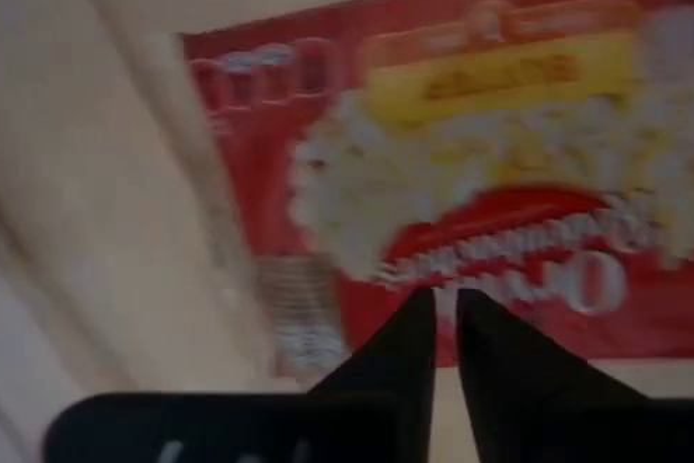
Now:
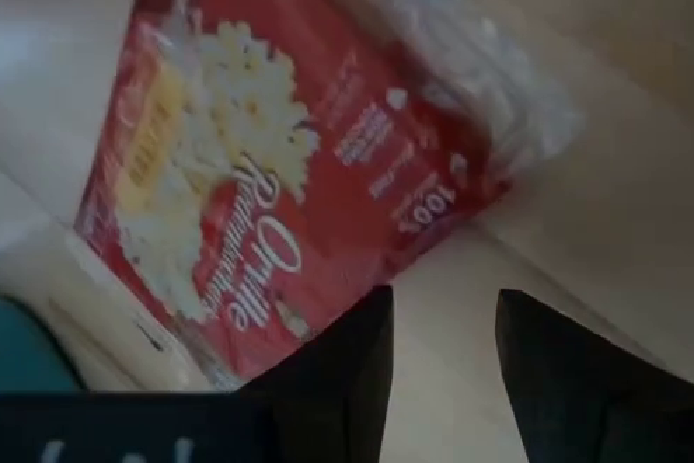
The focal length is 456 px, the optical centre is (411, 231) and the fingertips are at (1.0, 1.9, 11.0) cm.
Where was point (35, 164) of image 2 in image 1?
out of view
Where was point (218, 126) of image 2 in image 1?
[642, 147]
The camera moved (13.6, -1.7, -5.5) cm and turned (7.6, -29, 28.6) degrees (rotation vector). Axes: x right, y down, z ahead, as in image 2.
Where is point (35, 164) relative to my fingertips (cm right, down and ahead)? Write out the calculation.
Match in image 1: out of view, so can't triangulate
Depth by eye ≈ 20.4 cm
Right of the camera ≈ -17.1 cm
Down from the camera ≈ -3.0 cm
From the fingertips = (right, down, depth) − fingertips = (-17.1, -3.0, 20.4) − (1.0, 1.9, 11.0) = (-18.1, -4.9, 9.4) cm
If I closed now, would that point be between the fingertips? no
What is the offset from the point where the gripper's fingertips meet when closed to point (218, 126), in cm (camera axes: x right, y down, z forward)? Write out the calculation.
Match in image 1: (642, 147)
Lens distortion: small
Without the rotation = (642, 147) rotated by (-7.6, 29, -28.6) degrees = (936, -37)
Shift in x = 936 − 218 = 718 px
Pixels from centre = 936 − 411 = 525 px
Depth = (focal length × move right − pixels from centre × move ahead) / shift = (456 × 13.6 − 525 × (-5.5)) / 718 = (6201.6 − (-2887.5)) / 718 = 9089.1 / 718 = 12.7 cm
Right of the camera = (x − centre x) × depth / focal length = (218 − 411) × 12.7 / 456 = -5.4 cm
Down from the camera = (y − centre y) × depth / focal length = (126 − 231) × 12.7 / 456 = -2.9 cm
From the fingertips = (right, down, depth) − fingertips = (-5.4, -2.9, 12.7) − (1.0, 1.9, 11.0) = (-6.4, -4.8, 1.7) cm
If I closed now, would that point be between the fingertips? no
